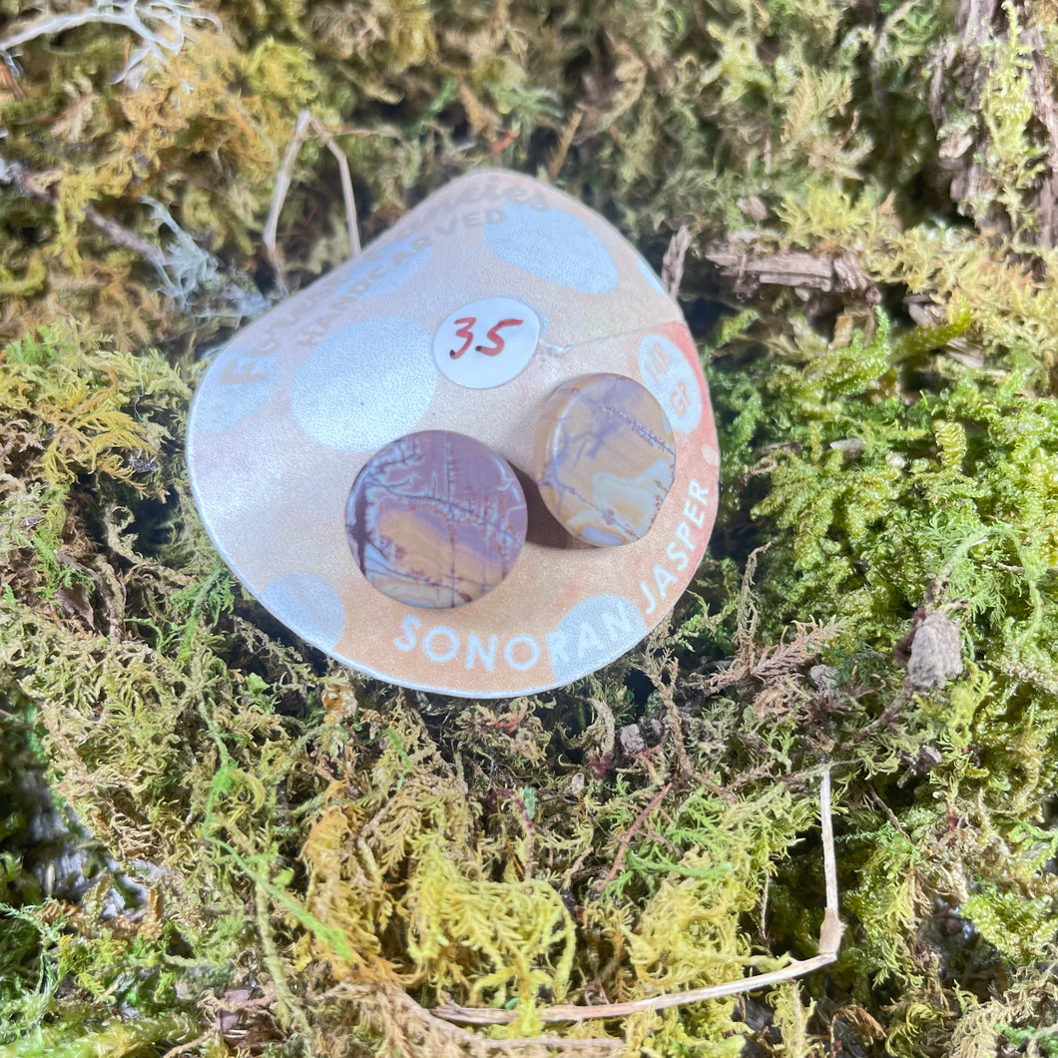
<question>What's the depth of point 483,355 in this frame?</question>
<answer>about 8.6 centimetres</answer>
<question>How far is it from the polished stone at pixel 436,518 over to the earring display card at pixel 471,377?</question>
<answer>about 1.3 centimetres</answer>
<question>Distance of the thin branch at pixel 707,992 from the lens?</question>
<answer>about 8.5 centimetres</answer>
<question>Checking: how far is point 570,753 from my camera right now?</question>
<answer>about 9.9 centimetres</answer>
